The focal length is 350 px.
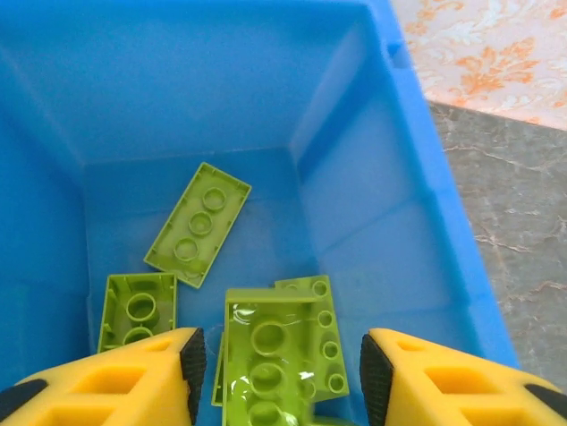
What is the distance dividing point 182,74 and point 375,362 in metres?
0.129

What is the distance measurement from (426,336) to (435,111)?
0.208 m

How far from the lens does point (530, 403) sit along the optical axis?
5.7 centimetres

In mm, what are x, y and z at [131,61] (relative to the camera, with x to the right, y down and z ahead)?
(-58, -58, 133)

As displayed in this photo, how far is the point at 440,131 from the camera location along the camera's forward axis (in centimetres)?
27.1

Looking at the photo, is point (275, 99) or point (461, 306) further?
point (275, 99)

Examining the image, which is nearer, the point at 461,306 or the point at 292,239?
the point at 461,306

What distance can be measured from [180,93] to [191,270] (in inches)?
3.44

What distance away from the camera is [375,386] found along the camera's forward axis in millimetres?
82

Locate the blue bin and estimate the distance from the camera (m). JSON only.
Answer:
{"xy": [354, 178], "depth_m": 0.158}

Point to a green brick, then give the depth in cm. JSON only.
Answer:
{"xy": [266, 339], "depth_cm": 16.9}

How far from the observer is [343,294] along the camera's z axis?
0.599 feet

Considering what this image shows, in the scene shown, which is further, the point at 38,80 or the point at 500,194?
the point at 500,194

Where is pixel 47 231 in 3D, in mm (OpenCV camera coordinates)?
(-95, 7, 139)

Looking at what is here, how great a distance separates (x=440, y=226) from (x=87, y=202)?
0.575 ft

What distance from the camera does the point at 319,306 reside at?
193 mm

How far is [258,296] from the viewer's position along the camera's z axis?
17.1 centimetres

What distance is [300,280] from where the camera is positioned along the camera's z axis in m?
0.196

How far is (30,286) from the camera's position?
12.0cm
